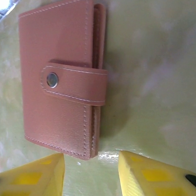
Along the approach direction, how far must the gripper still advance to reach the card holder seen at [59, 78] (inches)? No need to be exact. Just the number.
1
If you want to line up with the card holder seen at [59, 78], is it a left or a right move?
left
